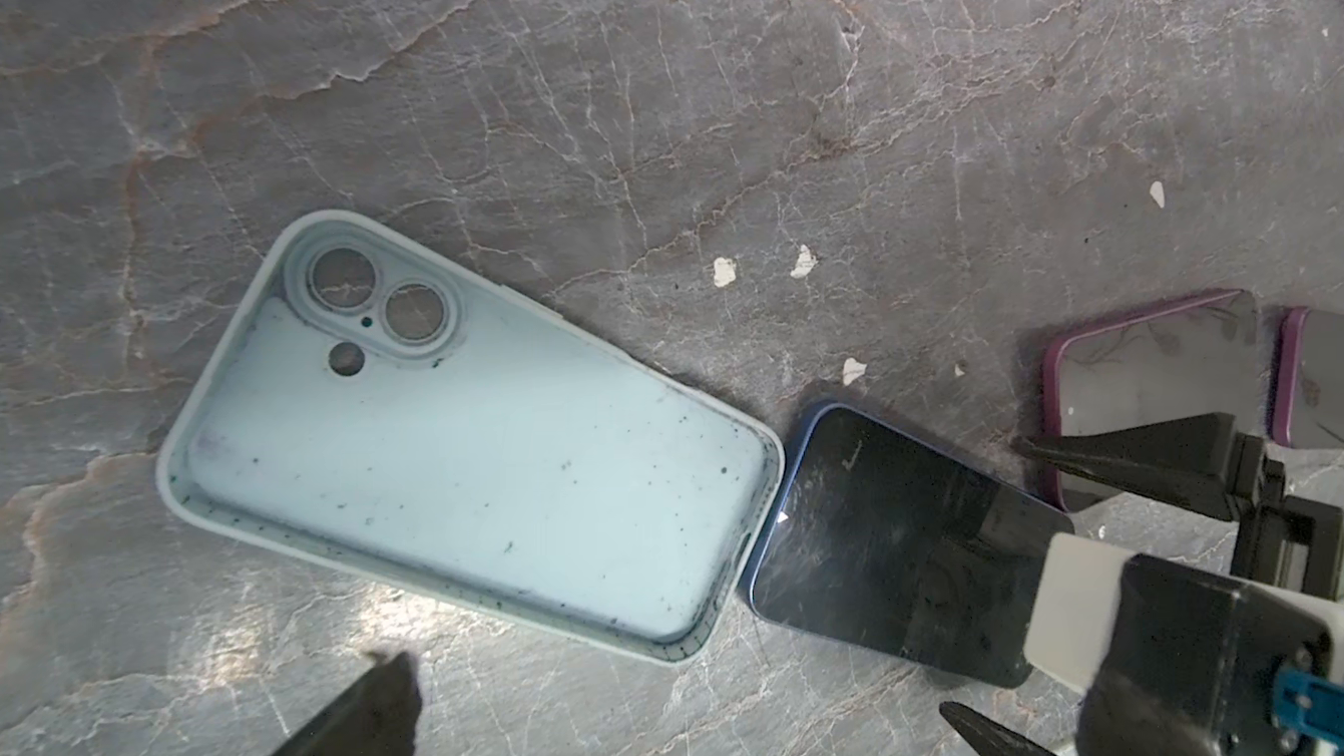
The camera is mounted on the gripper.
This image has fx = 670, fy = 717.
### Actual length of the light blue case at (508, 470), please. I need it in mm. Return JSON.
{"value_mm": 155}

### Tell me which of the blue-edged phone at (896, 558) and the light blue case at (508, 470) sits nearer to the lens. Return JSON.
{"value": "light blue case"}

